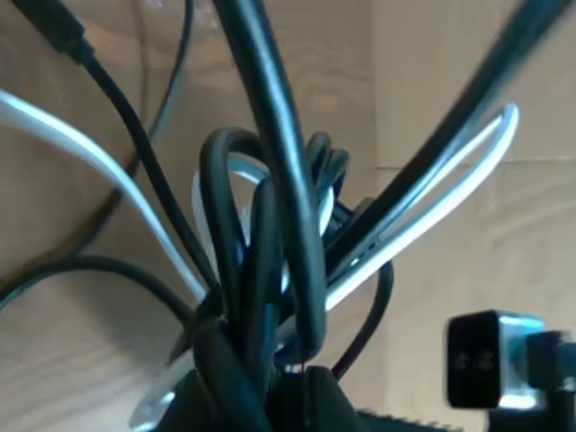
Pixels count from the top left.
Input: camera to point (x=127, y=223) distance pls
Output: Roughly 314 millimetres from the viewpoint.
Input: How much more depth does point (x=554, y=210) have than point (x=135, y=85)?
Output: Estimated 448 millimetres.
Input: Given point (x=19, y=320) and point (x=575, y=103), return the one farther from the camera.
Output: Point (x=575, y=103) is deeper.
Input: camera distance: point (x=446, y=68) less than point (x=334, y=65)?
Output: No.
